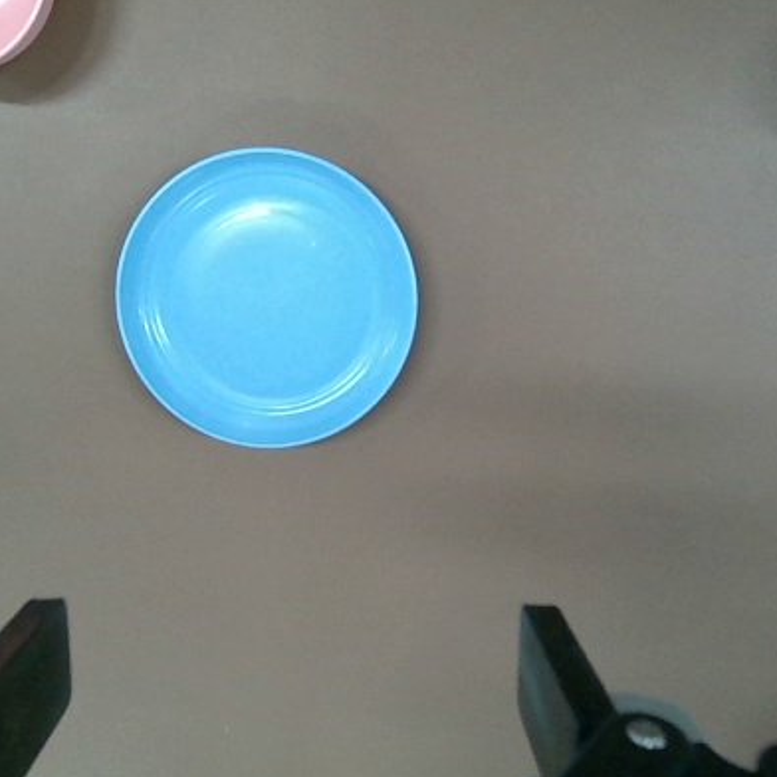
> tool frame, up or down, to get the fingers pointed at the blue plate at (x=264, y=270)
Shift up.
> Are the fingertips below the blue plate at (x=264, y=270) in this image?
Yes.
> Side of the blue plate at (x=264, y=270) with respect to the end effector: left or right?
My answer: left.
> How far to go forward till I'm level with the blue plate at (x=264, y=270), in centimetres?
Approx. 36.8 centimetres.
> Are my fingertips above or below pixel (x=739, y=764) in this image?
The fingertips appear above pixel (x=739, y=764) in the image.
